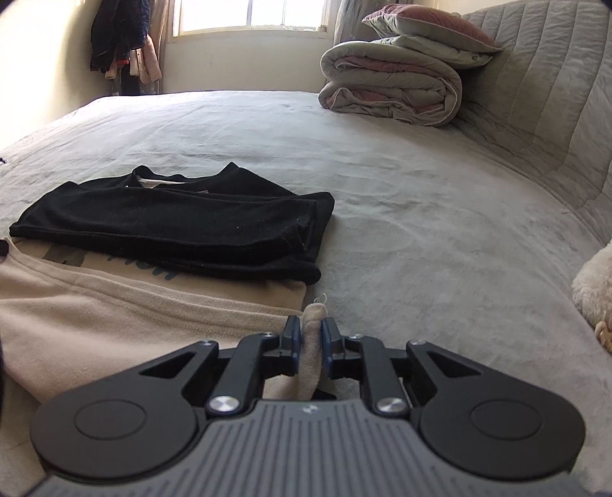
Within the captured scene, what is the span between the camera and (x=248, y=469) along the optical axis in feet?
0.13

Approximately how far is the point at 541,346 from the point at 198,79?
278.7cm

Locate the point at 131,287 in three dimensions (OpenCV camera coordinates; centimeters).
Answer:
(-11.3, 2.2, 15.6)

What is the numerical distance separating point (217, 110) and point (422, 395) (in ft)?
3.08

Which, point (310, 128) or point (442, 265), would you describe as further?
point (310, 128)

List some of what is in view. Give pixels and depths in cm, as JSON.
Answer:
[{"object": "rolled duvet", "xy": [386, 88], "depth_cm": 83.6}]

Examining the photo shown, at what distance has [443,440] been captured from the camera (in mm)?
43

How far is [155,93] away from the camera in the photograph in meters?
2.03

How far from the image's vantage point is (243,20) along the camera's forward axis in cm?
185.6

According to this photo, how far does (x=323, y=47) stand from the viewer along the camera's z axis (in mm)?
1947

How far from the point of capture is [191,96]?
3.683 ft

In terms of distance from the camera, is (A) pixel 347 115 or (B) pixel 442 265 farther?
(A) pixel 347 115

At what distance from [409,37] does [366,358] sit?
1.04 meters

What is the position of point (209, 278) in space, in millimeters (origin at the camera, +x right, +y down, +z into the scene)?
(-74, 19, 205)

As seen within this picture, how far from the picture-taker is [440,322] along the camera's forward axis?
195 millimetres

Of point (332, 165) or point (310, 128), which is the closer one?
point (332, 165)

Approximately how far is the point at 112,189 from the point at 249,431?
1.209ft

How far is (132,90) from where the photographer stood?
192.1cm
